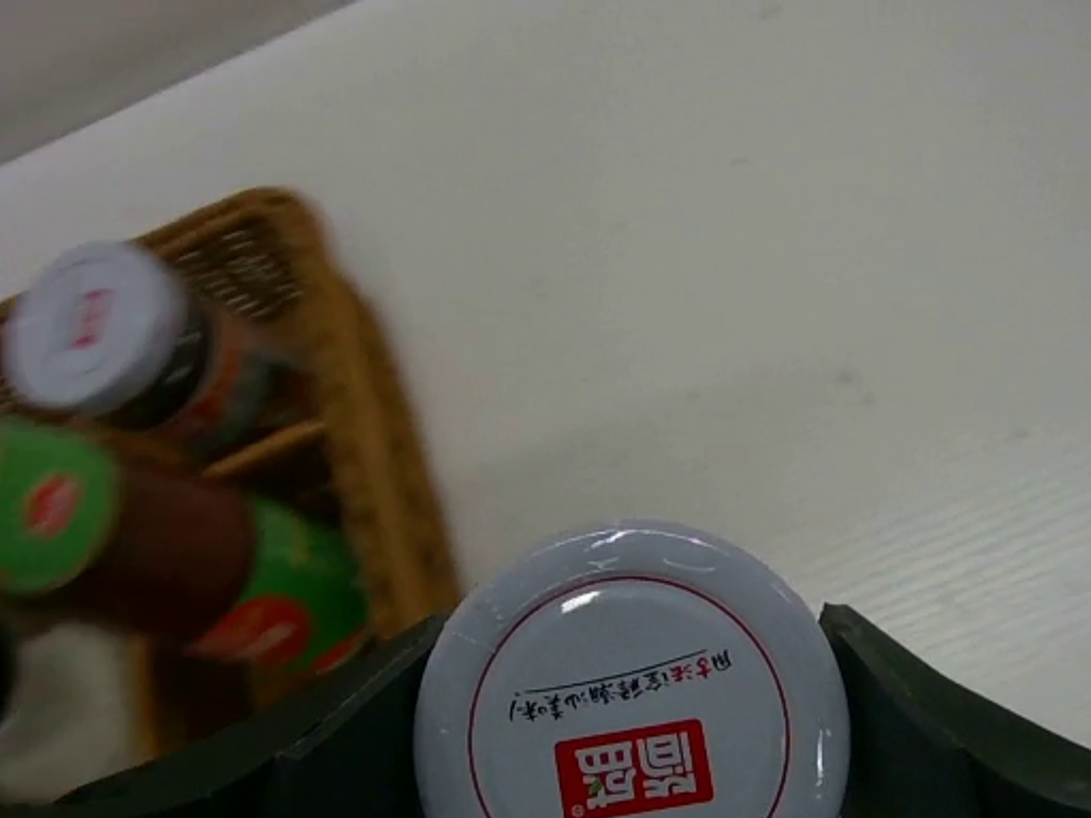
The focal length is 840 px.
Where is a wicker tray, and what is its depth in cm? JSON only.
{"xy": [351, 464], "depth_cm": 29.6}
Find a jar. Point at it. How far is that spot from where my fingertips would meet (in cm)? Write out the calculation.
Where the fingertips would meet: at (641, 629), depth ~ 14.9 cm
Jar: at (107, 340), depth ~ 27.4 cm
Forward = object depth - fingertip depth = 27.4 - 14.9 = 12.5 cm
Right of the fingertips ~ -18.1 cm
Down from the fingertips ~ -7.9 cm
Total distance = sqrt(forward**2 + right**2 + down**2) = sqrt(12.5**2 + (-18.1)**2 + (-7.9)**2) = 23.4 cm
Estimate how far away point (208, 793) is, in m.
0.071
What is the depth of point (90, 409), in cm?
27.5
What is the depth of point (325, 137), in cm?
43.0
